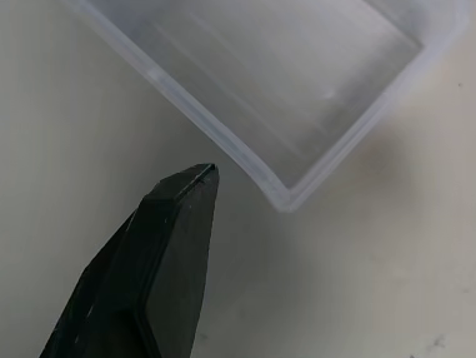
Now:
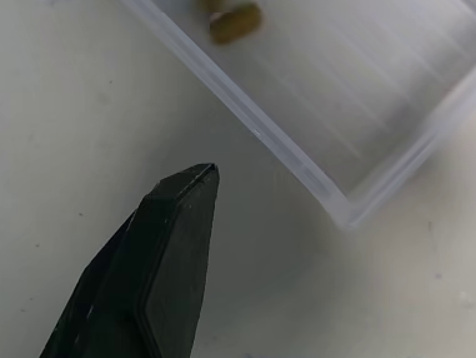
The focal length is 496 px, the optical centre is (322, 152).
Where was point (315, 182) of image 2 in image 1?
[262, 179]
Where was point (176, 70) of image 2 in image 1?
[134, 87]
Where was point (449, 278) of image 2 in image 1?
[384, 259]
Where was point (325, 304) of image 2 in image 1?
[274, 288]
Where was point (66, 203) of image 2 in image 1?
[32, 209]
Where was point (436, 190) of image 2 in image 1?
[370, 182]
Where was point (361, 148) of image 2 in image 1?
[302, 148]
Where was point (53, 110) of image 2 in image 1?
[19, 126]
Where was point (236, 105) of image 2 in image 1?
[189, 115]
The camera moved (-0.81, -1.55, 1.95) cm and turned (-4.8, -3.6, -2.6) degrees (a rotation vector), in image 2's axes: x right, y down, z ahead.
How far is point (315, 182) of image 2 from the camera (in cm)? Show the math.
Same point in image 1: (262, 179)
Lens distortion: small
Without the rotation = (262, 179) rotated by (4.8, 3.6, 2.6) degrees = (293, 135)
Shift in y = 135 - 182 = -47 px
Pixels from centre = 135 - 152 = -17 px
Depth = (focal length * move down - pixels from centre * move ahead) / shift = (496 * (-1.55) - (-17) * 1.95) / (-47) = (-768.8 - (-33.15)) / (-47) = -735.65 / (-47) = 15.7 cm
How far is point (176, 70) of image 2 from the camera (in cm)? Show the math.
Same point in image 1: (134, 87)
Lens distortion: small
Without the rotation = (134, 87) rotated by (4.8, 3.6, 2.6) degrees = (170, 38)
Shift in y = 38 - 70 = -32 px
Pixels from centre = 38 - 152 = -114 px
Depth = (focal length * move down - pixels from centre * move ahead) / shift = (496 * (-1.55) - (-114) * 1.95) / (-32) = (-768.8 - (-222.3)) / (-32) = -546.5 / (-32) = 17.1 cm
